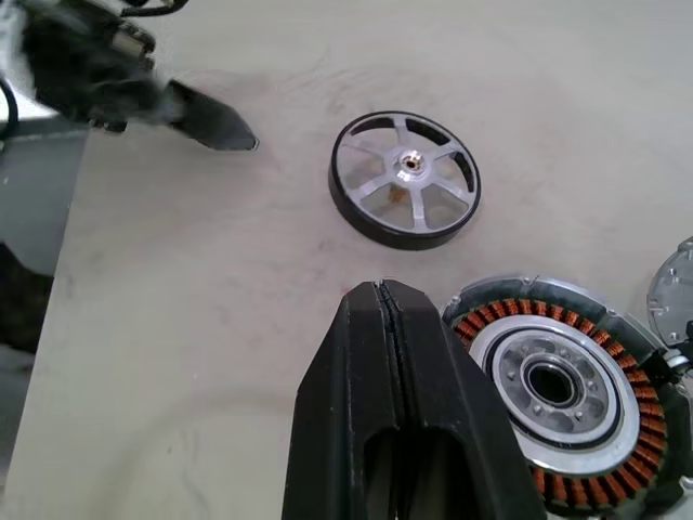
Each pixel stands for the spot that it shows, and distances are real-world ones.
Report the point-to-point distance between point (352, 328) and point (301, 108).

25.3 centimeters

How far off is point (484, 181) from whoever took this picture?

25.3 centimeters

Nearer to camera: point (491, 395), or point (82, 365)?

point (491, 395)

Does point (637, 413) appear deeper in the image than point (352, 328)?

yes

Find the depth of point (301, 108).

29.5 centimeters

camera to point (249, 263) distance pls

21.2 centimeters

